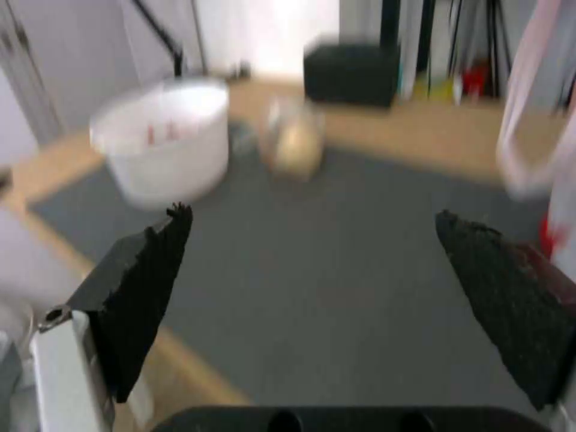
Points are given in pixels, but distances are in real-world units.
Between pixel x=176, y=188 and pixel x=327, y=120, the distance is 351 millimetres.
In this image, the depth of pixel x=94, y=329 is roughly 74 millimetres.
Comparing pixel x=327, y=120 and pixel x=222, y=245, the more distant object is pixel x=327, y=120.
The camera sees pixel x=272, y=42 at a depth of 873 millimetres.
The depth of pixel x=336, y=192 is 468 millimetres.
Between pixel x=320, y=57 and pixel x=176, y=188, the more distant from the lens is pixel x=320, y=57.
